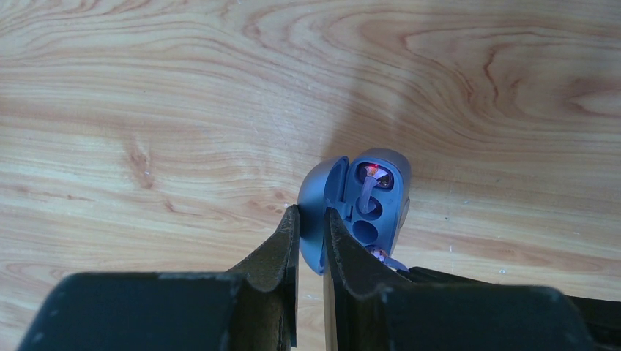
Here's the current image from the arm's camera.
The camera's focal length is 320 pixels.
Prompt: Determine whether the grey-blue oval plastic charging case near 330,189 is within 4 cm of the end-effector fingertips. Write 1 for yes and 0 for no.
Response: 1

